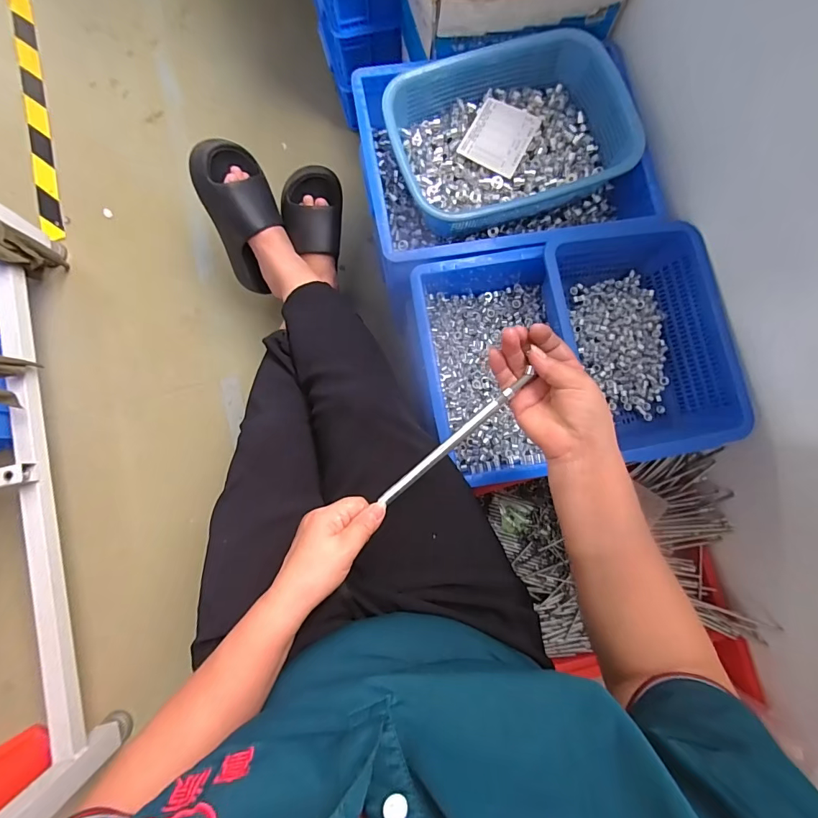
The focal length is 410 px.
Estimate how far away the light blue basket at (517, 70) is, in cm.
62.5
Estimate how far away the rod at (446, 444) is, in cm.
40.4
